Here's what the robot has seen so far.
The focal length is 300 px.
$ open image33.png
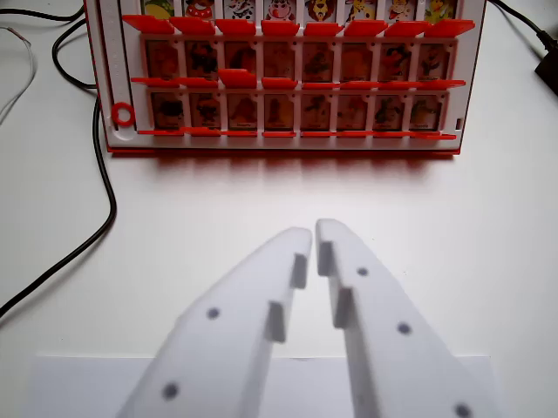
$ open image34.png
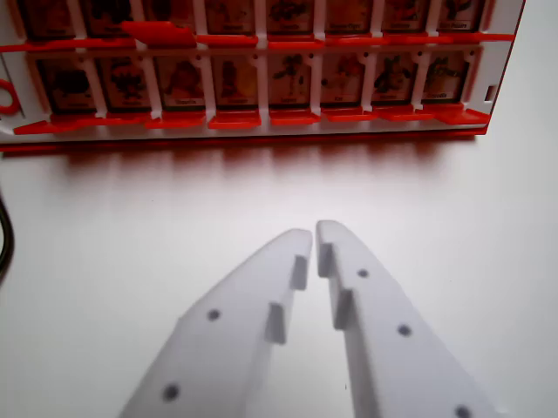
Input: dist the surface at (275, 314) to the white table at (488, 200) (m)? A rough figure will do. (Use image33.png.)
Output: 0.26 m
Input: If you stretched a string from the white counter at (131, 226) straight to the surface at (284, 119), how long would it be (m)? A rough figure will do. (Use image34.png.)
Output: 0.11 m
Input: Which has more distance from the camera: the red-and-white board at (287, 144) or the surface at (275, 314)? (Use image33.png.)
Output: The red-and-white board at (287, 144)
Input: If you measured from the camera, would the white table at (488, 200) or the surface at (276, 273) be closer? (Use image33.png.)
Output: The surface at (276, 273)
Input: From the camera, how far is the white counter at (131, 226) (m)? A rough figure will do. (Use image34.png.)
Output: 0.18 m
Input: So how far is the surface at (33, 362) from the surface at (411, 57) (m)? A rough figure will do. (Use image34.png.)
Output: 0.26 m
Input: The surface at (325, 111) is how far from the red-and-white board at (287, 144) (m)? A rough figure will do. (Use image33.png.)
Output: 0.04 m
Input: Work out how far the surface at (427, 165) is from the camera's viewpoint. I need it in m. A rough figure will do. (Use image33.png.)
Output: 0.27 m
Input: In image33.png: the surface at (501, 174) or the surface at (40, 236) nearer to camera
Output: The surface at (40, 236)
